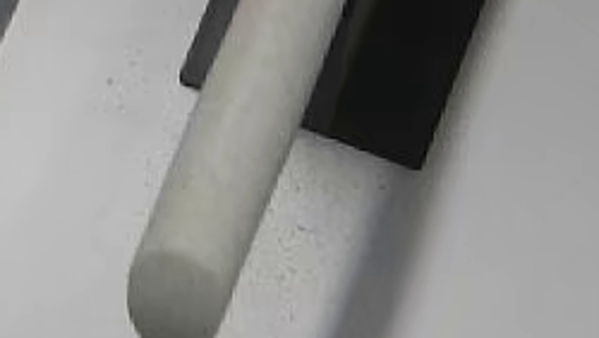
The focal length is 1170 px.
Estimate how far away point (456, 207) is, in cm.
34.7
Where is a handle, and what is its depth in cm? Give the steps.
Pixel: (221, 180)
Edges: (237, 8), (329, 45)
Size in pixels = sqrt((329 - 237)**2 + (45 - 8)**2) = 99 px
Physical size ~ 1.8 cm
Depth = focal length * physical size / size in pixels = 1170 * 1.8 / 99 = 21.3 cm
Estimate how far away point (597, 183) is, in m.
0.35
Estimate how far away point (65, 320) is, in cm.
34.6
